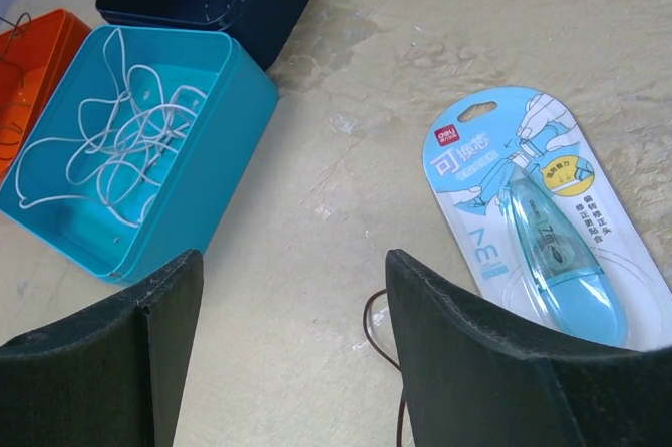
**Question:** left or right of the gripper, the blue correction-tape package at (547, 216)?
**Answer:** Right.

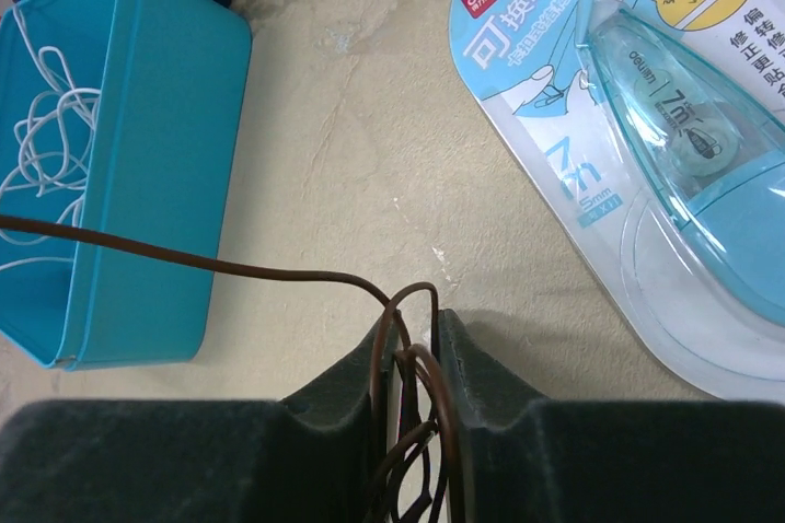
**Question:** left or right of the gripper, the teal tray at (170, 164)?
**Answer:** Left.

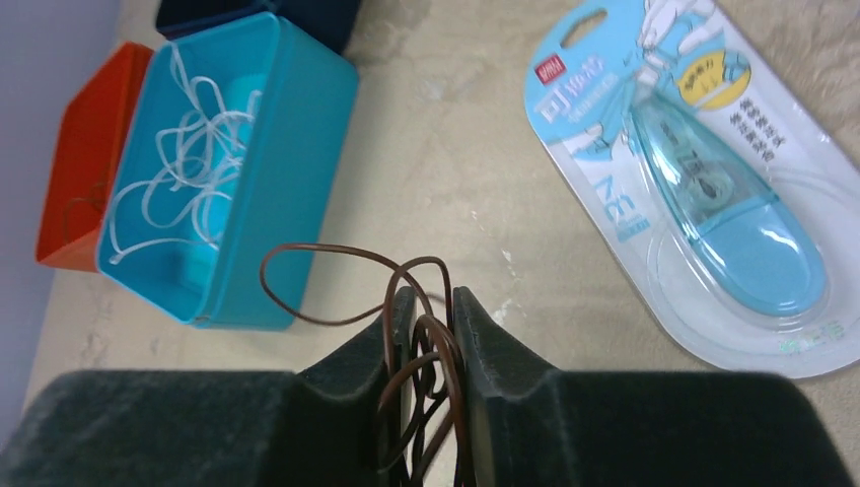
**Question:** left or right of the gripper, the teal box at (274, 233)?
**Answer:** Left.

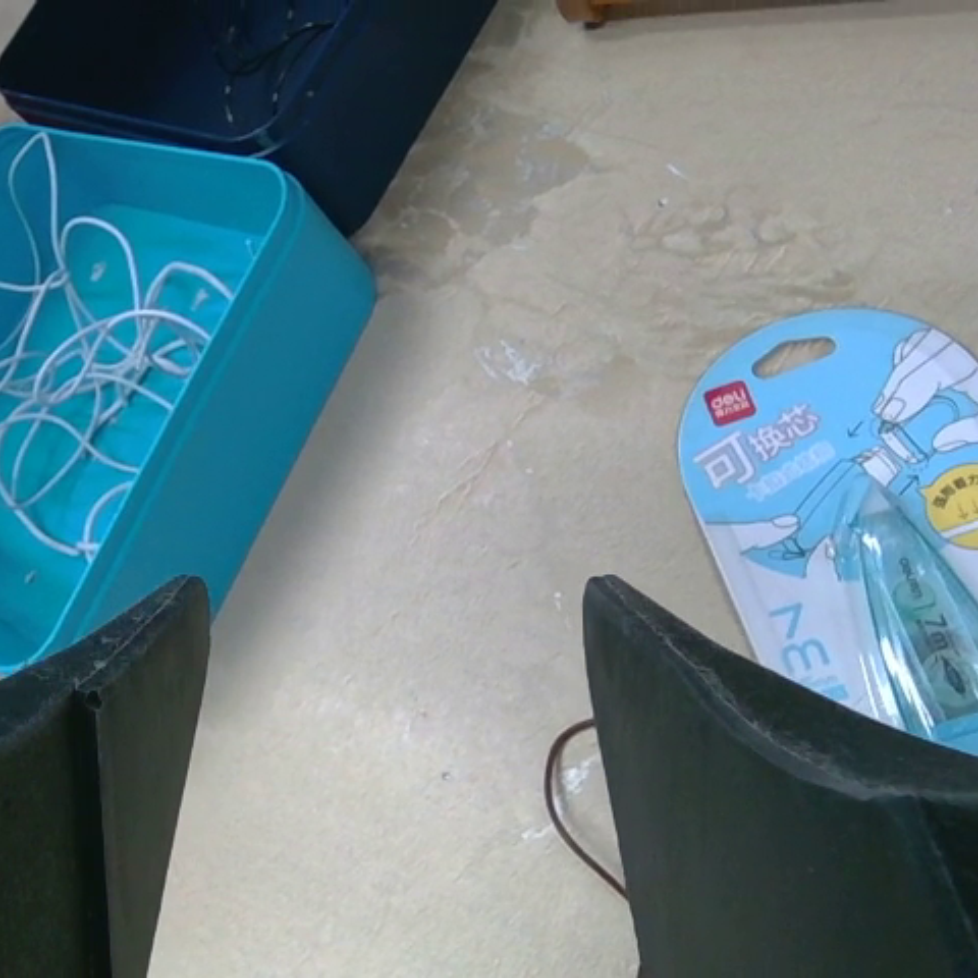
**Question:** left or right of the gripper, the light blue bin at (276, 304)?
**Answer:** Left.

